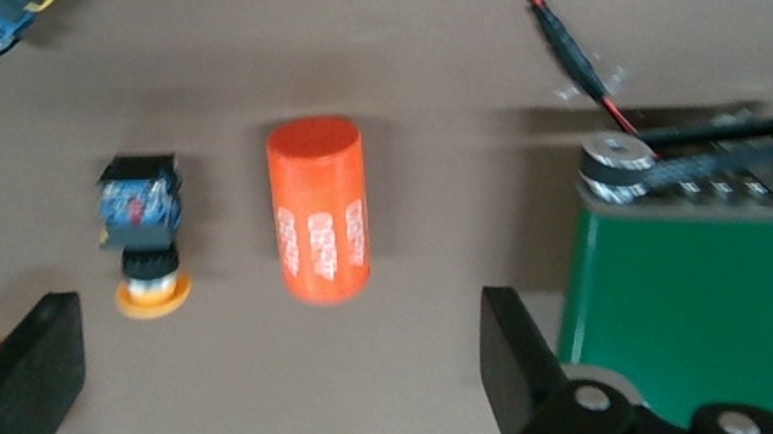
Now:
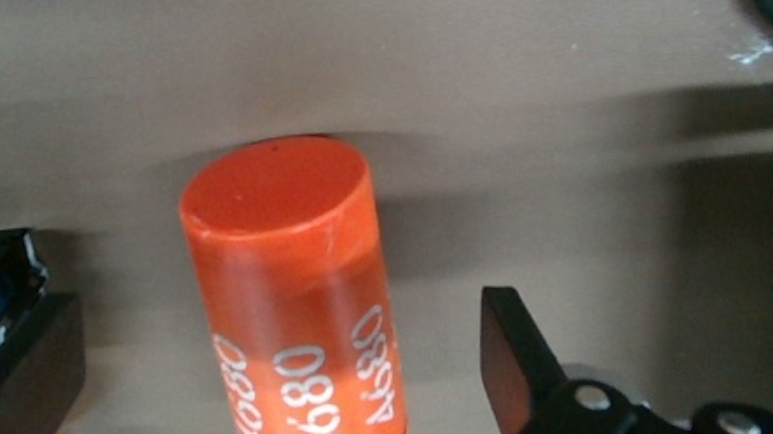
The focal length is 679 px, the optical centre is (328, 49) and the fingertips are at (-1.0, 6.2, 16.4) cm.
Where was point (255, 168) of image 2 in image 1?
[303, 129]
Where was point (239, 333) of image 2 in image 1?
[292, 206]
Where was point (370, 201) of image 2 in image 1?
[360, 150]
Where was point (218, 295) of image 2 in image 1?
[283, 187]
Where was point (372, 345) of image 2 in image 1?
[356, 224]
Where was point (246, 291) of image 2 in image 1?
[297, 186]
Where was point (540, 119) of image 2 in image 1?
[452, 117]
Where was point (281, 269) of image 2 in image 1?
[316, 177]
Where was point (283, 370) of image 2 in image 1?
[312, 227]
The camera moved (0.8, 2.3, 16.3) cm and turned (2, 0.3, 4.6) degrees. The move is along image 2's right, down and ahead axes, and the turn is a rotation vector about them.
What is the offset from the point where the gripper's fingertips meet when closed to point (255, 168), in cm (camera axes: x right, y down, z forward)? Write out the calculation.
Match in image 1: (303, 129)
Lens distortion: small
With the camera's turn undone = (303, 129) rotated by (-2, -0.3, -4.6) degrees = (307, 155)
Shift in x = 307 - 255 = 52 px
Pixels from centre = 307 - 328 = -21 px
Depth = (focal length * move right - pixels from centre * move ahead) / shift = (679 * 0.8 - (-21) * 16.3) / 52 = (543.2 - (-342.3)) / 52 = 885.5 / 52 = 17.0 cm
Right of the camera = (x - centre x) * depth / focal length = (255 - 328) * 17.0 / 679 = -1.8 cm
Down from the camera = (y - centre y) * depth / focal length = (168 - 49) * 17.0 / 679 = 3.0 cm
From the fingertips = (right, down, depth) - fingertips = (-1.8, 3.0, 17.0) - (-1.0, 6.2, 16.4) = (-0.8, -3.2, 0.6) cm
If I closed now, would that point be between the fingertips? no
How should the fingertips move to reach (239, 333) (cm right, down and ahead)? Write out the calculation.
Match in image 1: (292, 206)
Lens distortion: small
With the camera's turn undone = (292, 206) rotated by (-2, -0.3, -4.6) degrees = (302, 234)
Shift in y = 234 - 333 = -99 px
Pixels from centre = 234 - 49 = 185 px
Depth = (focal length * move down - pixels from centre * move ahead) / shift = (679 * 2.3 - 185 * 16.3) / (-99) = (1561.7 - 3015.5) / (-99) = -1453.8 / (-99) = 14.7 cm
Right of the camera = (x - centre x) * depth / focal length = (239 - 328) * 14.7 / 679 = -1.9 cm
Down from the camera = (y - centre y) * depth / focal length = (333 - 49) * 14.7 / 679 = 6.1 cm
From the fingertips = (right, down, depth) - fingertips = (-1.9, 6.1, 14.7) - (-1.0, 6.2, 16.4) = (-0.9, -0.1, -1.7) cm
If I closed now, would that point be between the fingertips? yes
